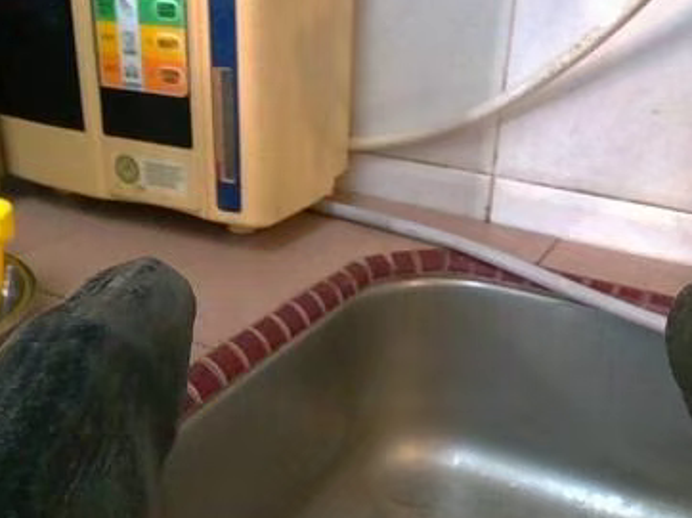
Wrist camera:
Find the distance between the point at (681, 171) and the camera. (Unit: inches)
Roughly 20.1 in from the viewpoint.
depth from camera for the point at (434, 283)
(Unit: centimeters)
That's 51.2 cm.
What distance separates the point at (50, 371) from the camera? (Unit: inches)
I'd estimate 2.7 in.
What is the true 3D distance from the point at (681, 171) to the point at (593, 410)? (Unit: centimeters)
Somewhere around 17.3 cm.
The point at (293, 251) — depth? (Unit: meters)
The depth is 0.519 m.
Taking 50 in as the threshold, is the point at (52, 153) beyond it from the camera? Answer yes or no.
no
